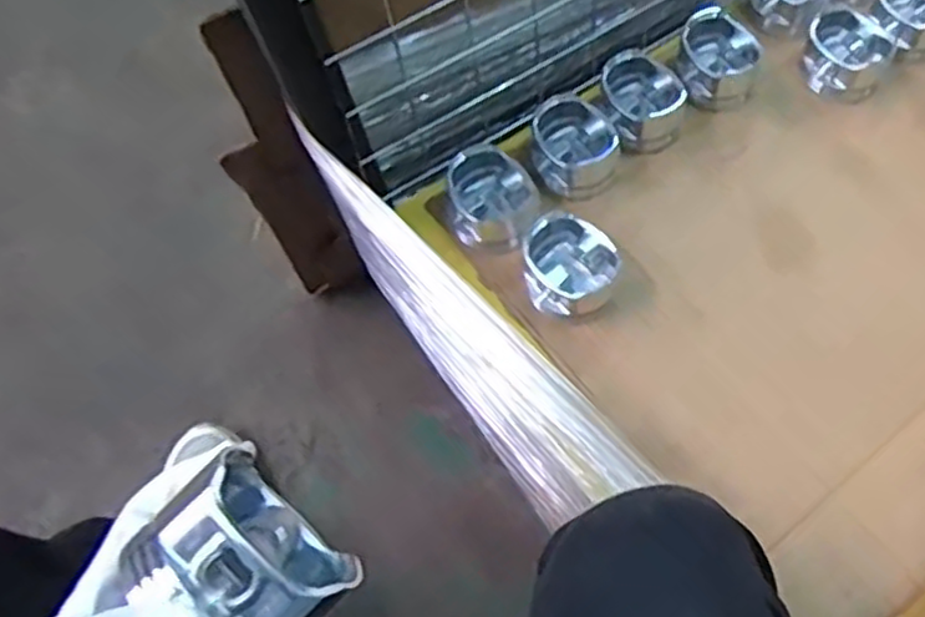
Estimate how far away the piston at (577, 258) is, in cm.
65.2
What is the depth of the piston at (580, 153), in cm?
70.6
